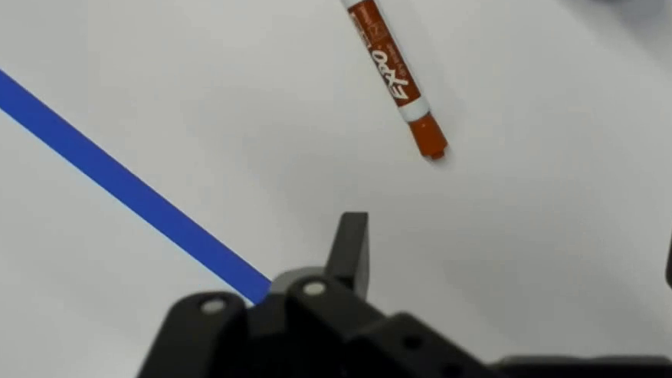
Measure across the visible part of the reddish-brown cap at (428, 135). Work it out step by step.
Real span ≈ 2.8 cm
Edge pixels: (420, 119), (439, 158)
Apparent span = √((439 - 420)² + (158 - 119)²) = 43 px
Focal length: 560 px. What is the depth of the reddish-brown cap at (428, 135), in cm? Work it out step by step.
Distance = focal length × real span / apparent span = 560 × 2.8 / 43 = 36.5 cm
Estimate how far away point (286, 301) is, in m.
0.112
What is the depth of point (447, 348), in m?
0.091
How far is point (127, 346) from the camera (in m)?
0.434
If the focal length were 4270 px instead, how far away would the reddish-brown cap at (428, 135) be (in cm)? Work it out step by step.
Distance = focal length × real span / apparent span = 4270 × 2.8 / 43 = 278.0 cm
